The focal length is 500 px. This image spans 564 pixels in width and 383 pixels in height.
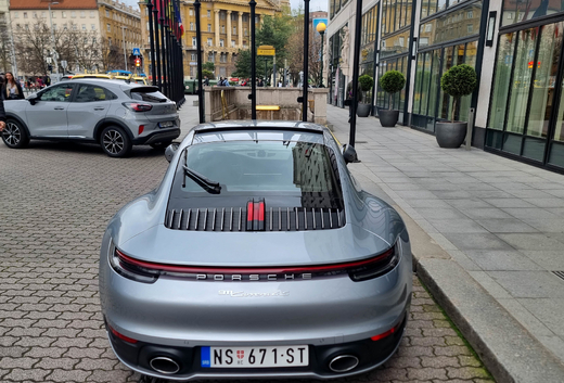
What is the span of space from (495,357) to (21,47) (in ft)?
237

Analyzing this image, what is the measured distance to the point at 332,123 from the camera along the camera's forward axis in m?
21.2

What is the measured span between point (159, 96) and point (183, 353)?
1065 centimetres

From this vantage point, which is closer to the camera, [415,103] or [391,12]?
[415,103]

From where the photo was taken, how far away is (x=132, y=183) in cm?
884

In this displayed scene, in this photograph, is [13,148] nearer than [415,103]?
Yes

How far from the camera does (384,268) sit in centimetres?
264

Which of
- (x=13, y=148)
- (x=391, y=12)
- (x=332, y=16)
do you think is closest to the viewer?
(x=13, y=148)

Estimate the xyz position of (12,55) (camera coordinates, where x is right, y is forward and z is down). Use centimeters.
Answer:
(-3552, 6650, -1784)

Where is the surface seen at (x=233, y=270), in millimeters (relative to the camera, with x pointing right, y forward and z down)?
(-234, 2422, 384)

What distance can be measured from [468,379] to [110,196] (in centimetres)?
621

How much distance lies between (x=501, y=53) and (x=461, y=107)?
9.20 ft

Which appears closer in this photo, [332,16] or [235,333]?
[235,333]

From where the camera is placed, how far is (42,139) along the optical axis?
12346 mm

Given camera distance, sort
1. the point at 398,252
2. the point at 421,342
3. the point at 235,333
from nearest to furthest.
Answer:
the point at 235,333, the point at 398,252, the point at 421,342

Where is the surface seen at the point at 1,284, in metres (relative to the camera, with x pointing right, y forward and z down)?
(-2.48, 4.40, 0.83)

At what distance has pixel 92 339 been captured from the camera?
3472 mm

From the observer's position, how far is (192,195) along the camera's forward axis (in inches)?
123

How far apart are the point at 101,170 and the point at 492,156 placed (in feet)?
29.7

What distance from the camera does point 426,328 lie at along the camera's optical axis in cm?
366

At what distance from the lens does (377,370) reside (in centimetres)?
311

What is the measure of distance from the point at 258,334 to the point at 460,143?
489 inches

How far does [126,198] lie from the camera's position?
304 inches
